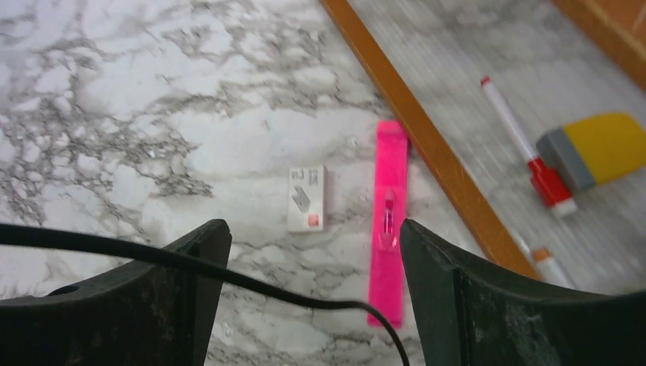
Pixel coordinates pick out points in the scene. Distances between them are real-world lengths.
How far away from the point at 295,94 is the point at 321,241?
0.14 metres

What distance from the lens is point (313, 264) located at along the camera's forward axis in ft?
0.89

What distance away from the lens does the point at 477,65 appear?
0.28 m

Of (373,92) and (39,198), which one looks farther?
(39,198)

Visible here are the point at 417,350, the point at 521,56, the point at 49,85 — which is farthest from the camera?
the point at 49,85

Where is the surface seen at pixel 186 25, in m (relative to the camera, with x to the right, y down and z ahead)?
(-0.160, -0.184, 0.379)

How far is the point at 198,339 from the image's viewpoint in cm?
11.5

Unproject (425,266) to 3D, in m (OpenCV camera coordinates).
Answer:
(0.035, 0.028, 0.113)

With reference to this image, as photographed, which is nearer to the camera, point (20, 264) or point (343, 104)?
point (343, 104)

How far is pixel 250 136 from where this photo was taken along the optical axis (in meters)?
0.32

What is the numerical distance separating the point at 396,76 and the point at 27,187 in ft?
1.39

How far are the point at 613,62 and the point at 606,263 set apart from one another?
0.15m

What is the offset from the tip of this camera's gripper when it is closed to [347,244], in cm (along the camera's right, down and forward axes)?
(2.4, 2.9, 11.8)

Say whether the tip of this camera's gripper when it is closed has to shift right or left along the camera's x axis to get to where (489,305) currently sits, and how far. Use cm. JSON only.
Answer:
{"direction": "right", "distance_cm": 4.0}

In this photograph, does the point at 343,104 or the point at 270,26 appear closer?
the point at 343,104

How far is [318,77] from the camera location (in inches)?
12.44

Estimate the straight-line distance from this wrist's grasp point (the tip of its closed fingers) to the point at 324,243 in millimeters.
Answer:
126

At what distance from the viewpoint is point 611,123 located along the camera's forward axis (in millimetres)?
210

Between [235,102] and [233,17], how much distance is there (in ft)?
0.36

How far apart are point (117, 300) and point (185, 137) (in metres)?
0.29

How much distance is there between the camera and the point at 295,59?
32.8cm

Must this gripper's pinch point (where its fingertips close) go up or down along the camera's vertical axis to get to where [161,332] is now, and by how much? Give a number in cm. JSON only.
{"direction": "down", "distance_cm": 2.1}

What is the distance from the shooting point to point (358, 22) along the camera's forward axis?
296 millimetres

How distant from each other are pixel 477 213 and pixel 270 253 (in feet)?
0.54

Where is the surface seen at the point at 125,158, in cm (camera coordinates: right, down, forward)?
(-21.3, -2.9, 35.0)

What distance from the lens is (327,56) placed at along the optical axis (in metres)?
0.32

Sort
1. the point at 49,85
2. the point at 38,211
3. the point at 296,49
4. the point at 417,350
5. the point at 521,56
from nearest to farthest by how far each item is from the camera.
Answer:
the point at 417,350
the point at 521,56
the point at 296,49
the point at 38,211
the point at 49,85
